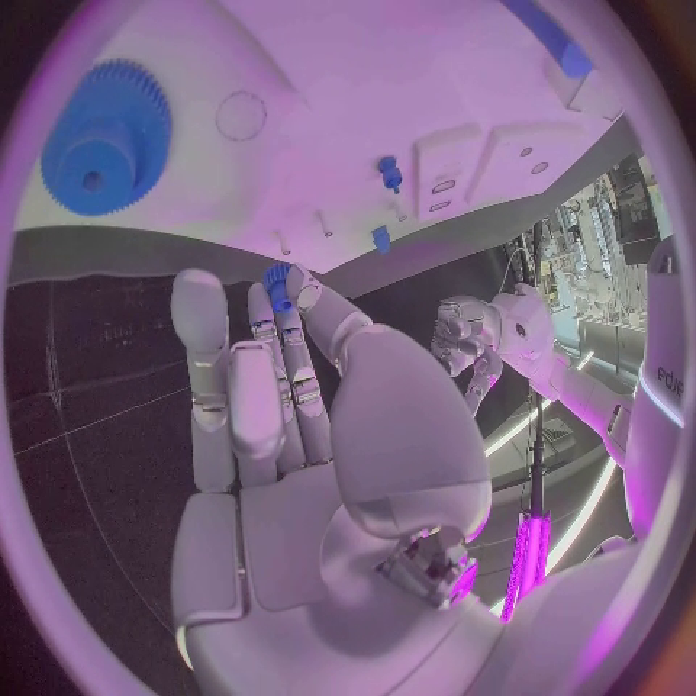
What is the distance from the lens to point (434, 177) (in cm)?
13.1

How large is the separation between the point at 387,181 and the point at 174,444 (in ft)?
2.325

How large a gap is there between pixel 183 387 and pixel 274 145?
2.136ft

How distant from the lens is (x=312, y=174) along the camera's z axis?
0.367ft

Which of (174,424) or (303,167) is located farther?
(174,424)

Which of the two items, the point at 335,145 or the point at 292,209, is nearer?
the point at 335,145

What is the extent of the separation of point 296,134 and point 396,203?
12.7 centimetres

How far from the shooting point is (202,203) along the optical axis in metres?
0.093

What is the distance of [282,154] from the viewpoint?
87 mm

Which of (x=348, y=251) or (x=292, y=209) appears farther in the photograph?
(x=348, y=251)

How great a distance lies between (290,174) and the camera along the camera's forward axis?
10.5 cm

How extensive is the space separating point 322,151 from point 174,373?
2.148ft

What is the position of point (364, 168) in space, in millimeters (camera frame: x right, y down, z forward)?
(17, -104, 120)

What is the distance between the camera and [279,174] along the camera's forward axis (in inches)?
3.99

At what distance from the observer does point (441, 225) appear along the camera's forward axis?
0.256 metres

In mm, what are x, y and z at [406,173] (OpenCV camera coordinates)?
(54, -115, 132)

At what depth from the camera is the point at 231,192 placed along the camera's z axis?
3.82 inches
